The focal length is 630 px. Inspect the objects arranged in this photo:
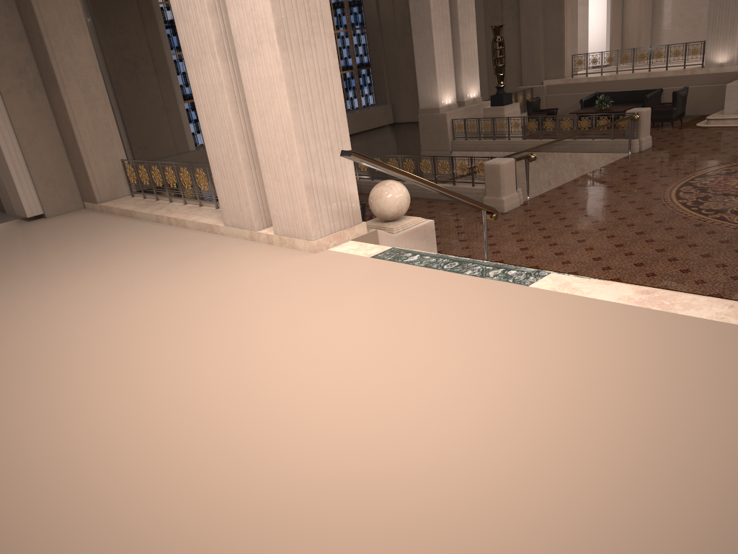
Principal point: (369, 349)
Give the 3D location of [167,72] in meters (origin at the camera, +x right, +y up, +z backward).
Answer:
(-5.77, 7.94, -18.18)

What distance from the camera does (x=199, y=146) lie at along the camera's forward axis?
65.6ft

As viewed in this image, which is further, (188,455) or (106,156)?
(106,156)

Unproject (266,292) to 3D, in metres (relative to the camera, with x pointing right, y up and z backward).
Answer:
(-0.92, 0.51, -5.68)

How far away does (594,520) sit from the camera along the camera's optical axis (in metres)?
2.57

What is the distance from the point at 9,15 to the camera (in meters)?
9.69

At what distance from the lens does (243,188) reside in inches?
279

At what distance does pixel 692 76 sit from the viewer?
16138 millimetres

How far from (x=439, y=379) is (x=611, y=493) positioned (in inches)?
52.3

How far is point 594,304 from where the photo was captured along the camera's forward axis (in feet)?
14.6

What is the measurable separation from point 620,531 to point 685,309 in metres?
2.22

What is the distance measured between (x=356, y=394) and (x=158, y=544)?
1.42 m

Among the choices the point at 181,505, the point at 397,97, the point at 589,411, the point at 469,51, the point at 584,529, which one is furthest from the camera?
the point at 397,97

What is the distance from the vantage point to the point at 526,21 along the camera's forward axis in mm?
18840

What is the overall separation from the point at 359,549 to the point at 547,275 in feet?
10.5

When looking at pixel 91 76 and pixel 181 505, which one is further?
pixel 91 76

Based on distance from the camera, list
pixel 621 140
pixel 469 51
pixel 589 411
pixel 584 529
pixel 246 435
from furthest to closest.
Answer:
1. pixel 469 51
2. pixel 621 140
3. pixel 246 435
4. pixel 589 411
5. pixel 584 529

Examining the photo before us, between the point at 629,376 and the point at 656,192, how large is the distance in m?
8.00

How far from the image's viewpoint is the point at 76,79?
987cm

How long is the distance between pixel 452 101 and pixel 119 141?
944 centimetres

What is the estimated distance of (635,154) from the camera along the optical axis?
43.1 feet

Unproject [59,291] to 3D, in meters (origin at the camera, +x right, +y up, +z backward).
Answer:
(-3.24, 0.61, -6.64)

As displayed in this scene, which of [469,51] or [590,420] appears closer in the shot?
[590,420]
